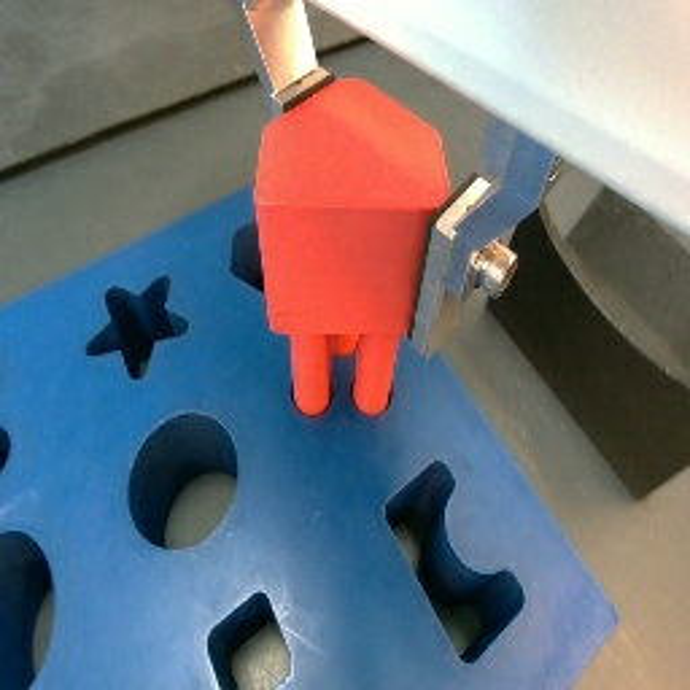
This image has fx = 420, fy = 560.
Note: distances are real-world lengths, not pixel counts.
Kindly provide the distance between the spot at pixel (63, 478) and the spot at pixel (594, 580). No need to be exact. Don't use digits.
twenty centimetres
Check whether the distance from the camera to the spot at pixel (661, 486) is below 36 centimetres.
yes
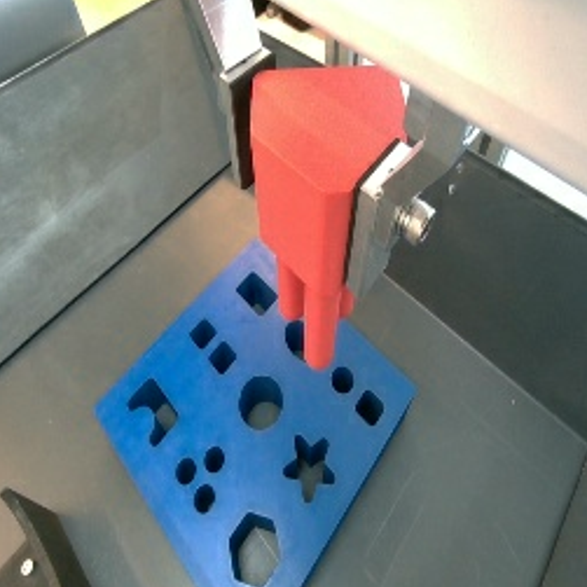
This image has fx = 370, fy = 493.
Kindly provide the distance between the spot at pixel (272, 164) and the spot at pixel (29, 522). No need to be exact. Don't use digits.
thirty-three centimetres
Check whether the distance from the camera to the spot at pixel (382, 188) is below 20 centimetres.
yes
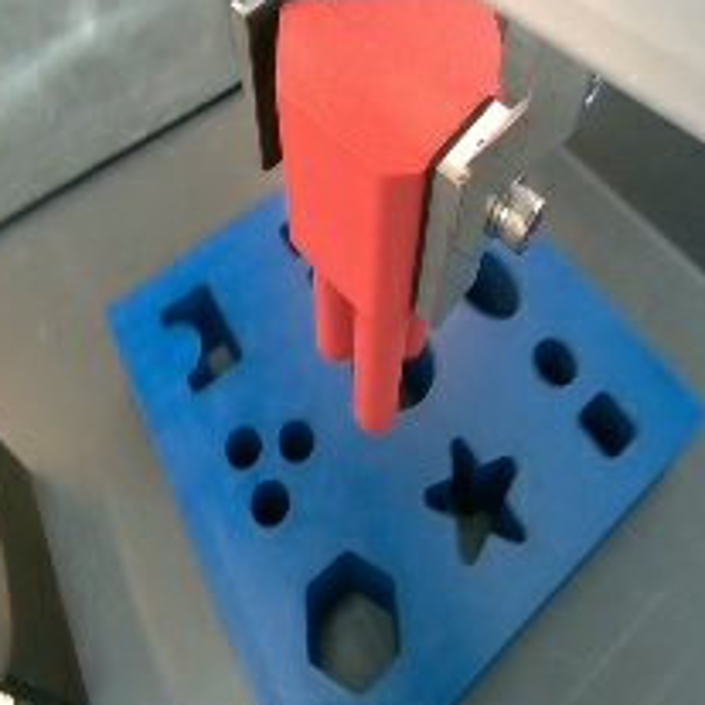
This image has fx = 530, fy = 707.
Kindly provide the distance between the spot at pixel (277, 424) and the spot at pixel (655, 512). No need to be exact. Don't use digits.
twenty centimetres
Check whether the distance from the camera to the spot at pixel (277, 424) is below 50 centimetres.
yes
